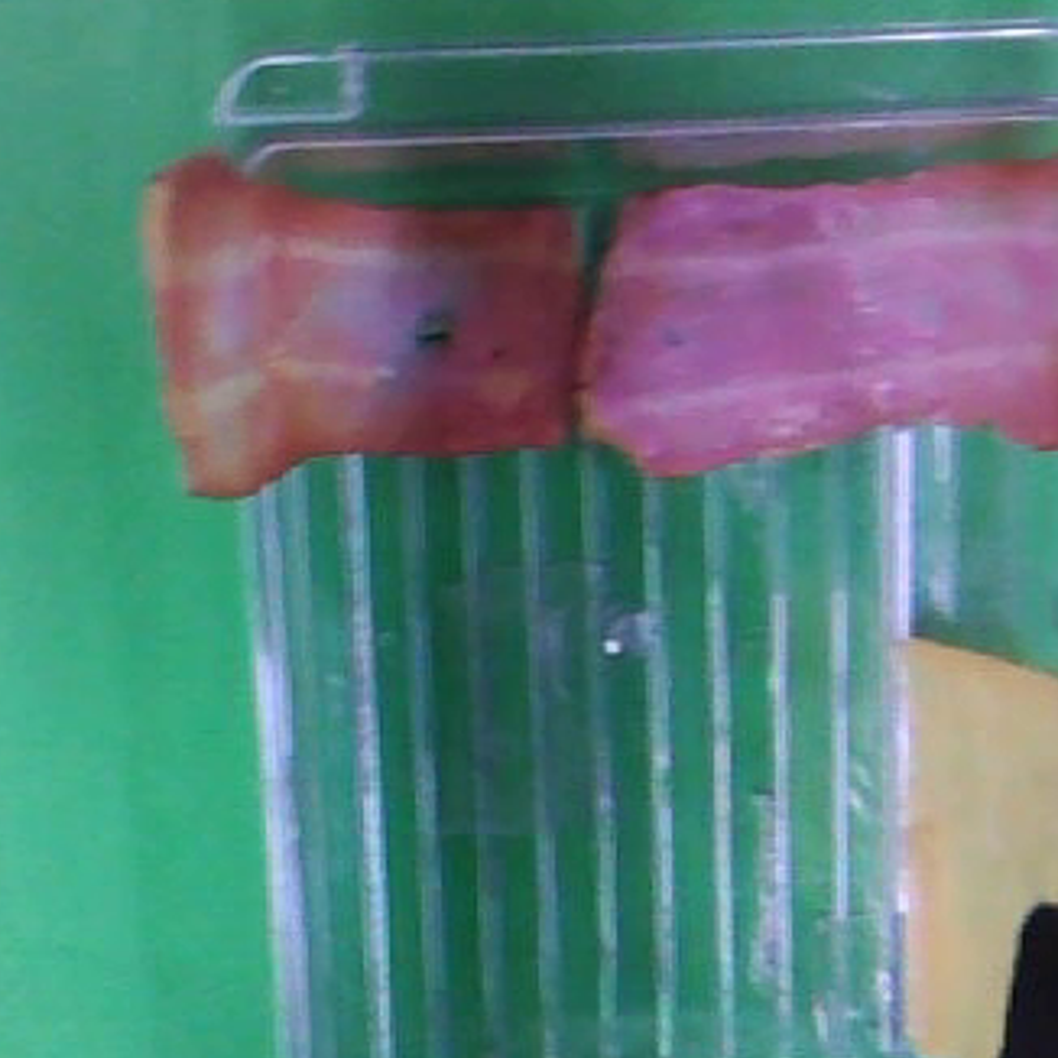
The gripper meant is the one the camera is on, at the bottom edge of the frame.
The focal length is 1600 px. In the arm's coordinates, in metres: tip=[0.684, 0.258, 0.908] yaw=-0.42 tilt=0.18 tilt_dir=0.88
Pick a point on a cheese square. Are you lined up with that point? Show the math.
Cheese square: at (1046, 855)
Spot straight below the gripper: (292, 601)
Error right in the image ~ 0.121 m
Error up in the image ~ -0.033 m
Image right, in the arm's axes = (cos(yaw), sin(yaw)) = (cos(-0.42), sin(-0.42)) = (0.913, -0.408)
Image up, in the arm's axes = (-sin(yaw), cos(yaw)) = (0.408, 0.913)
Move = error right * image right + error up * image up = 0.121 * (0.913, -0.408) + (-0.033) * (0.408, 0.913) = (0.097, -0.079) m
Target = tip + move = (0.684, 0.258) + (0.097, -0.079) = (0.781, 0.179) m
Distance to move = sqrt(0.097**2 + (-0.079)**2) = 0.125 m
Lined up (within 0.02 m)? 0.125 >= 0.02, so no
